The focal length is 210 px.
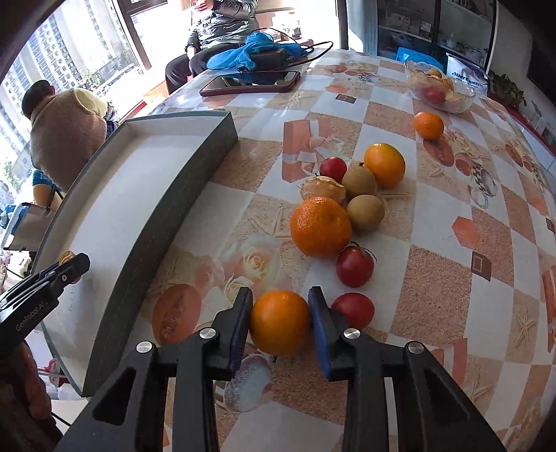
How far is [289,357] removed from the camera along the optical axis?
0.373 feet

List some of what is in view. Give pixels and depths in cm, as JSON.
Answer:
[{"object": "orange", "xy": [280, 323], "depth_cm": 9.1}]

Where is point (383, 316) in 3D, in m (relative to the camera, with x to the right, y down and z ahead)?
(0.064, 0.049, 0.117)

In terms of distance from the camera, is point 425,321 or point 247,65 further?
point 247,65

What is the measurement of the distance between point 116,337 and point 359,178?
0.712 ft

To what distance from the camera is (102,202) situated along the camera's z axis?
0.655 feet

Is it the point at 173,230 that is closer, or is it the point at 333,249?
the point at 333,249

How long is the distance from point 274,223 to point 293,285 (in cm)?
4.8

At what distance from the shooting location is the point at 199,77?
33.9 cm

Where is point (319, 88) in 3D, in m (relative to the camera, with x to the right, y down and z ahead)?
(0.056, -0.213, 0.248)

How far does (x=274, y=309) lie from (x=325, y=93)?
0.28m

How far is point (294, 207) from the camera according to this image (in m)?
0.16

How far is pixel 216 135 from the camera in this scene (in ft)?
0.56

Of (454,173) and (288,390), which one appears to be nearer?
(288,390)

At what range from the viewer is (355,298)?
108mm

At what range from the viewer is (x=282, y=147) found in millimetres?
193

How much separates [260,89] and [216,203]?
20.8 centimetres

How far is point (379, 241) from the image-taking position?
0.14 metres
